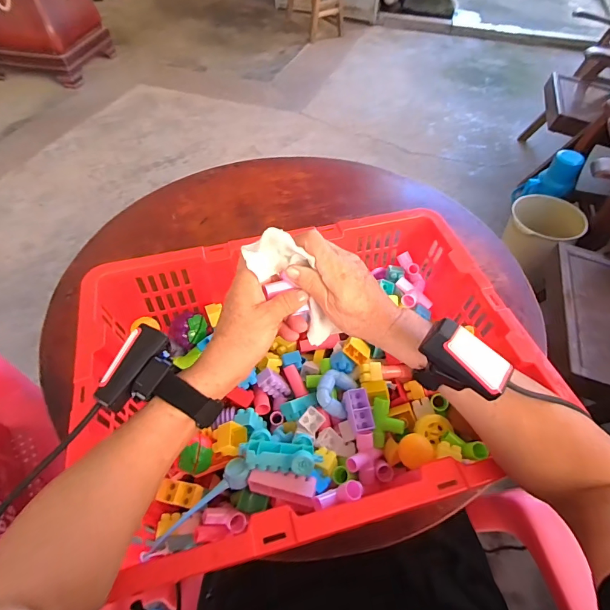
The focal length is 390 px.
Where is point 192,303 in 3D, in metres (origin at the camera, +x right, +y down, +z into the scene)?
(-0.156, -0.002, 0.546)

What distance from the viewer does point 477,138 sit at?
1894 mm

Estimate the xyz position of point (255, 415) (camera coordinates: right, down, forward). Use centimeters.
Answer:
(-5.8, 13.1, 46.5)

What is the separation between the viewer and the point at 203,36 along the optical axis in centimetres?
242.0

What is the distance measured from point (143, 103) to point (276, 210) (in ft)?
5.548

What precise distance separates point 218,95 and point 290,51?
0.618 meters

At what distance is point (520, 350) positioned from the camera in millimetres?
420

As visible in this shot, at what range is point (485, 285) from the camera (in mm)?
473

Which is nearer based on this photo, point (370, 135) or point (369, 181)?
point (369, 181)

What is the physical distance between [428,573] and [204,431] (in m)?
0.288

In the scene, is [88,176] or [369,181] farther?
[88,176]

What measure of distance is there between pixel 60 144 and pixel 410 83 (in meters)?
1.844

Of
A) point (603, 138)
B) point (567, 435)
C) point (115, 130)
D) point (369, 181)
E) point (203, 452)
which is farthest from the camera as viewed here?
point (115, 130)

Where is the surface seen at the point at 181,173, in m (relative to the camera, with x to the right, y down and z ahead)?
(-0.534, -0.569, 1.701)

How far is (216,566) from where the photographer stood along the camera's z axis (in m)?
0.299

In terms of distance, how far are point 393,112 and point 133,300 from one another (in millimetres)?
1963

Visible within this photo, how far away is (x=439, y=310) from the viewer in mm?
543

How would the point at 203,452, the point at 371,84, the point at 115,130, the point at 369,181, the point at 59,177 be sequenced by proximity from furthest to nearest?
the point at 371,84 → the point at 115,130 → the point at 59,177 → the point at 369,181 → the point at 203,452

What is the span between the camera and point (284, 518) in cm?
32.1

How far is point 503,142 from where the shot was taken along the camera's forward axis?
185.4 centimetres

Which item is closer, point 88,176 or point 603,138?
point 603,138

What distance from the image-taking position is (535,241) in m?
1.150

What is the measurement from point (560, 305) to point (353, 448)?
0.750 m
